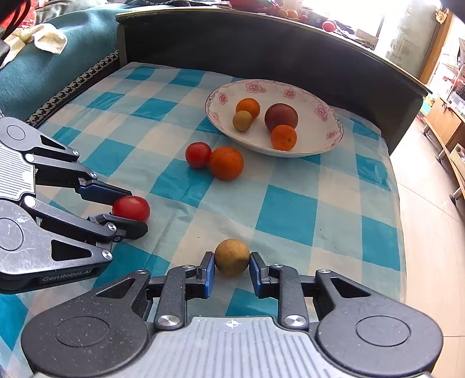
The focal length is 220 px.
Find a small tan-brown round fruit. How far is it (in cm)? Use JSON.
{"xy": [232, 256], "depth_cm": 13.3}
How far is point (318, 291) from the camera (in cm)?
8.2
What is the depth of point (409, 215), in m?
0.60
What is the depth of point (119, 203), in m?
0.16
